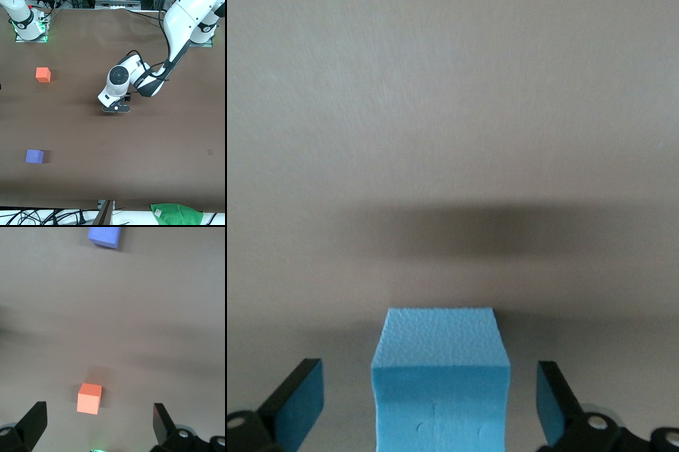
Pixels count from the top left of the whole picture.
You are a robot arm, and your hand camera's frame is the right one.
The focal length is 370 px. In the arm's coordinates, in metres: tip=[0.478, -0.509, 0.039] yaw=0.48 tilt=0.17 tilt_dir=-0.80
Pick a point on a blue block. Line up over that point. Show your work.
Blue block: pixel (440, 386)
Spot straight below the gripper: (430, 368)
Offset right in the picture ≈ 0.004 m
Offset up in the picture ≈ 0.000 m
Picture right, in the arm's axes = (cos(yaw), sin(yaw)) = (cos(0.48), sin(0.48)) = (0.887, 0.462)
Picture up, in the arm's axes = (-sin(yaw), cos(yaw)) = (-0.462, 0.887)
Move = offset right * picture right + offset up * picture up = 0.004 * (0.887, 0.462) + 0.000 * (-0.462, 0.887) = (0.004, 0.002) m
Target = tip + move = (0.478, -0.509) + (0.004, 0.002) = (0.482, -0.507) m
Length of the move = sqrt(0.004^2 + 0.002^2) = 0.004 m
Already lined up (within 0.02 m)? 0.004 < 0.02, so yes
